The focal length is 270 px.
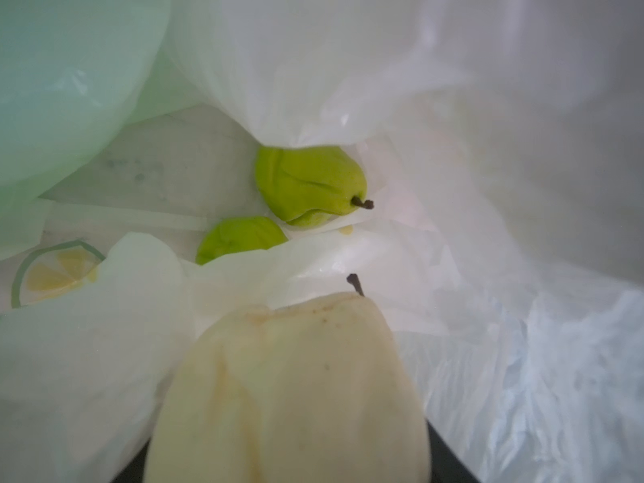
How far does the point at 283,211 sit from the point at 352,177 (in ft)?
0.174

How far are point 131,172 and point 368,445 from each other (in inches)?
7.74

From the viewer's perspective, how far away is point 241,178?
204 millimetres

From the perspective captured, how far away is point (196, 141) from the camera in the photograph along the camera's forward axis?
0.186 metres

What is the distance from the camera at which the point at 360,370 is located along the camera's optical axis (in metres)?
0.074

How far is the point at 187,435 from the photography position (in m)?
0.061

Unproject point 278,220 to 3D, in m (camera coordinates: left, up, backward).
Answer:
(0.036, 0.016, -0.218)

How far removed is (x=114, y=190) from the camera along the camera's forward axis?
0.168m

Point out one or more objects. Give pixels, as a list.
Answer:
- cream pear [290,377]

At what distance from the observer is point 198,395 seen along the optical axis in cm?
6.7

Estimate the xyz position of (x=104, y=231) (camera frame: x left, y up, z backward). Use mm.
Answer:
(148, 6, -169)

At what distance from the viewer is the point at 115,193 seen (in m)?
0.168

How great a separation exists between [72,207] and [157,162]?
0.193ft

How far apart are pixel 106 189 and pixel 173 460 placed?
17.3 cm

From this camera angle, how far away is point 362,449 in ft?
0.207
